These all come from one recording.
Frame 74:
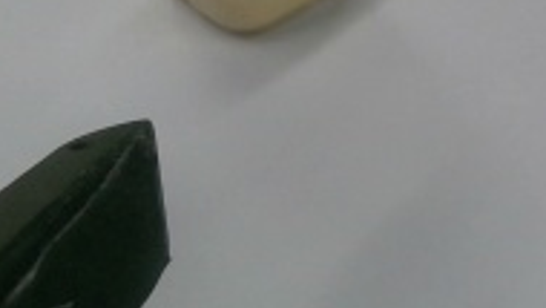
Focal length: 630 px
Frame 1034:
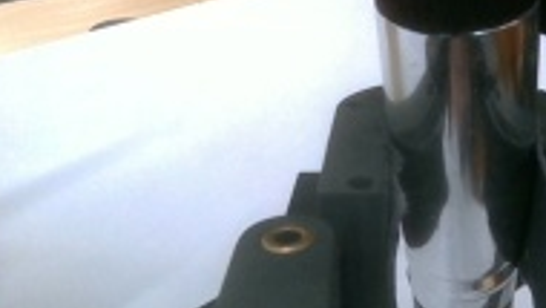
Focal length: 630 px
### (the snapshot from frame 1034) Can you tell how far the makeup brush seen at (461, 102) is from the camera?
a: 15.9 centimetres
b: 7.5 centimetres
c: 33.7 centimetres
b

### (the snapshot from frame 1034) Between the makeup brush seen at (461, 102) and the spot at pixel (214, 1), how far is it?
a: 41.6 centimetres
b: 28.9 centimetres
a

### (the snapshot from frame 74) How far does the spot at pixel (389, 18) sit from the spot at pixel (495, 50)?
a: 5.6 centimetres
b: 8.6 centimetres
a

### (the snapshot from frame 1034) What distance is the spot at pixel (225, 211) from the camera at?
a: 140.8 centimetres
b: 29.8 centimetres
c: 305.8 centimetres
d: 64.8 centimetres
b

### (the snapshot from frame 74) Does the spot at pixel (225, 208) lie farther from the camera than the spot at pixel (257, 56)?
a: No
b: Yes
a

